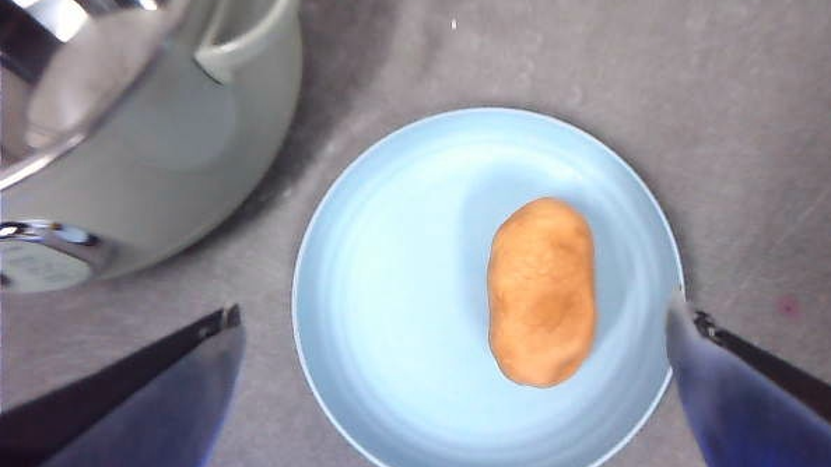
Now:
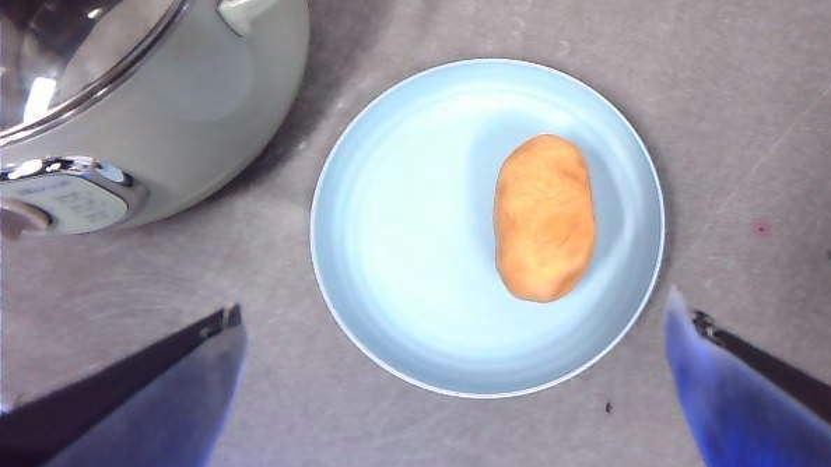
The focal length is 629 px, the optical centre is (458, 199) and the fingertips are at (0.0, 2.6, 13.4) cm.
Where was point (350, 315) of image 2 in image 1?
[332, 391]
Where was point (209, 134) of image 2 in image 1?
[184, 186]
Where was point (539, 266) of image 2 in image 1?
[529, 351]
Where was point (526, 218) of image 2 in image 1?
[515, 298]
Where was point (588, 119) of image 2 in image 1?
[598, 178]
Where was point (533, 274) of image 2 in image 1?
[524, 360]
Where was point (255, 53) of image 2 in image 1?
[237, 98]
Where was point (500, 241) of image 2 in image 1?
[491, 319]
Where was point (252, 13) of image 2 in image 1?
[235, 61]
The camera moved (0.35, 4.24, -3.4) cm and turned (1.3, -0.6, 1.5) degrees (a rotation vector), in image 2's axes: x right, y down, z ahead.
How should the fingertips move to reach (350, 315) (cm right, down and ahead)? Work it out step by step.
Same point in image 1: (332, 391)
Lens distortion: small
With the camera's turn undone = (332, 391) rotated by (-1.3, 0.6, -1.5) degrees = (343, 409)
Shift in y = 409 - 315 = 94 px
Pixels from centre = 409 - 199 = 210 px
Depth = (focal length * move down - pixels from centre * move ahead) / shift = (629 * 4.24 - 210 * (-3.4)) / 94 = (2666.96 - (-714)) / 94 = 3380.96 / 94 = 36.0 cm
Right of the camera = (x - centre x) * depth / focal length = (350 - 458) * 36.0 / 629 = -6.2 cm
Down from the camera = (y - centre y) * depth / focal length = (315 - 199) * 36.0 / 629 = 6.6 cm
Offset = (right, down, depth) - fingertips = (-6.2, 6.6, 36.0) - (0.0, 2.6, 13.4) = (-6.2, 4.0, 22.6) cm
Between the fingers? no
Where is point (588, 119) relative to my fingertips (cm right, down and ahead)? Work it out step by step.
Same point in image 1: (598, 178)
Lens distortion: small
With the camera's turn undone = (598, 178) rotated by (-1.3, 0.6, -1.5) degrees = (604, 188)
Shift in y = 188 - 119 = 69 px
Pixels from centre = 188 - 199 = -11 px
Depth = (focal length * move down - pixels from centre * move ahead) / shift = (629 * 4.24 - (-11) * (-3.4)) / 69 = (2666.96 - 37.4) / 69 = 2629.56 / 69 = 38.1 cm
Right of the camera = (x - centre x) * depth / focal length = (588 - 458) * 38.1 / 629 = 7.9 cm
Down from the camera = (y - centre y) * depth / focal length = (119 - 199) * 38.1 / 629 = -4.8 cm
Offset = (right, down, depth) - fingertips = (7.9, -4.8, 38.1) - (0.0, 2.6, 13.4) = (7.9, -7.4, 24.7) cm
Between the fingers? no
